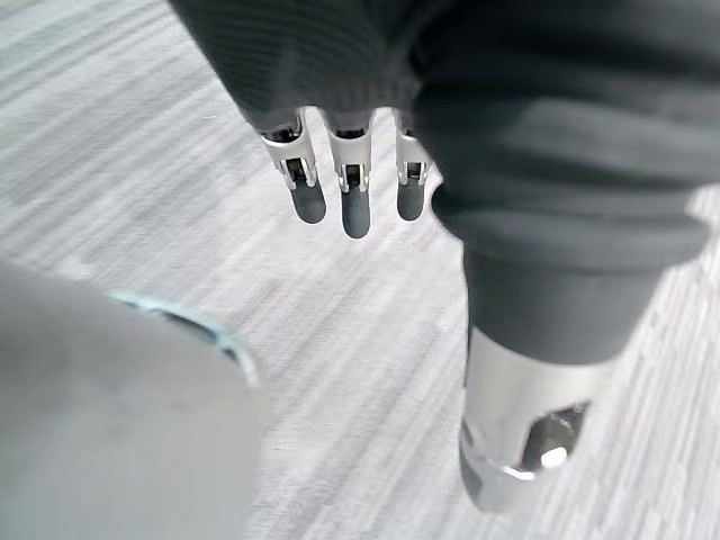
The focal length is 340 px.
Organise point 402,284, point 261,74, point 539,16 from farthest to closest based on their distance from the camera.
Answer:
point 402,284
point 261,74
point 539,16

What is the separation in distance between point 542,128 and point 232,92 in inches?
2.51

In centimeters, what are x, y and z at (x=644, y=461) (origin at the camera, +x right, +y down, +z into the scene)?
(83.1, 55.6, 103.1)

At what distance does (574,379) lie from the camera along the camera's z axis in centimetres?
6.6

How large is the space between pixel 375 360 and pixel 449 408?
20.6 centimetres

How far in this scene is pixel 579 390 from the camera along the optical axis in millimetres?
69

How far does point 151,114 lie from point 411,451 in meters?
0.71

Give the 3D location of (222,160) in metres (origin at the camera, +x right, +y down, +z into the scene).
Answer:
(-0.240, -0.192, 0.552)

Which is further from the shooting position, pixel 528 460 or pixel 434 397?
pixel 434 397

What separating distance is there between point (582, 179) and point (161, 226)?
0.56 m

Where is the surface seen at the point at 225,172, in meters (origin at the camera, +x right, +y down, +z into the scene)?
(-0.234, -0.172, 0.551)

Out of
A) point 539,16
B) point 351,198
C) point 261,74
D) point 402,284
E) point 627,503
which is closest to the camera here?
point 539,16

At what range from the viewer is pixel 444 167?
5.4 centimetres

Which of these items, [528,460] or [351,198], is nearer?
[528,460]

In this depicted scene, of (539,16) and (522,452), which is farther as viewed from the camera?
(522,452)

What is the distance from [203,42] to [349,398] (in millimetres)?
586

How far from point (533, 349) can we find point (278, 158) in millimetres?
118

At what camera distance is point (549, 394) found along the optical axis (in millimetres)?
68

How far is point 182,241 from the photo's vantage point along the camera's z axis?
505 mm

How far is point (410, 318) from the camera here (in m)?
0.68

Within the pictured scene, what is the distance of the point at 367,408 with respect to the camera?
602 mm

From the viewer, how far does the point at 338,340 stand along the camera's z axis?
59.4cm

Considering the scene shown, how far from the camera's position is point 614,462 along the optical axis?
3.085 ft
